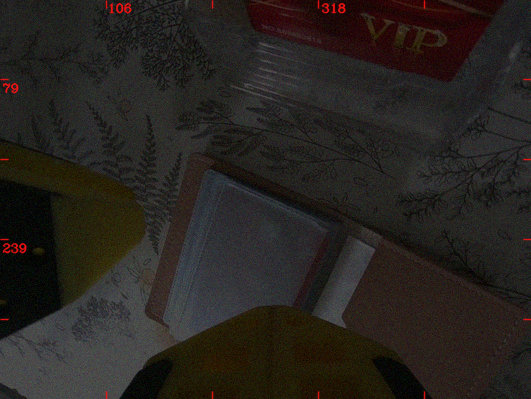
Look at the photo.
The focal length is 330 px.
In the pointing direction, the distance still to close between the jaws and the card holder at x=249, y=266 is 57 millimetres.
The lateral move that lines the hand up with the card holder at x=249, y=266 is 10 millimetres to the left.
